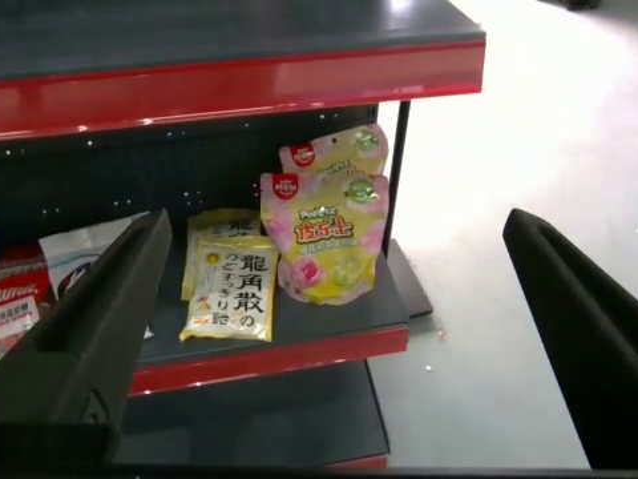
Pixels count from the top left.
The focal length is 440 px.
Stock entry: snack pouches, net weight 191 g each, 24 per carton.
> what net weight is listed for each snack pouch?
The listed net weight is 191 g each.
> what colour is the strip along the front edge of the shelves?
The strip along the shelf front is red.
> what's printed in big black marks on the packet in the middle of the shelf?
It has large black East Asian characters running down it.
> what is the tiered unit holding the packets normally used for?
It's normally used for storing or displaying goods, like in a shop.
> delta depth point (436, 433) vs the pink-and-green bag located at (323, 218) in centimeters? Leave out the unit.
54.5
